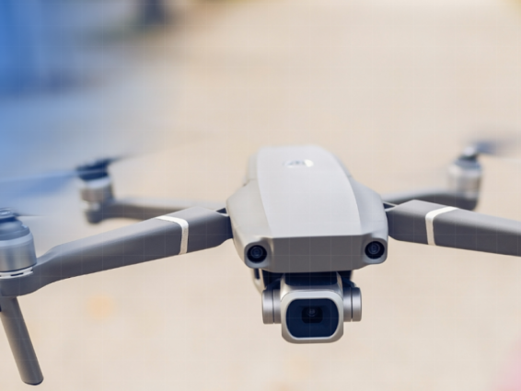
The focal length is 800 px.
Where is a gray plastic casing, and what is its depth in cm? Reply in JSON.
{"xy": [305, 212], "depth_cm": 37.5}
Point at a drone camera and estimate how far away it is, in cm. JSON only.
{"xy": [312, 306], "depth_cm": 37.8}
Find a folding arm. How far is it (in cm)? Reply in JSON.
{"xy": [95, 262], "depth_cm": 41.7}
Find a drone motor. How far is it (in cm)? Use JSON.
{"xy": [7, 244], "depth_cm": 40.5}
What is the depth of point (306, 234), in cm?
35.7
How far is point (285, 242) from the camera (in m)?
0.36
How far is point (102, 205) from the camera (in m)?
0.58
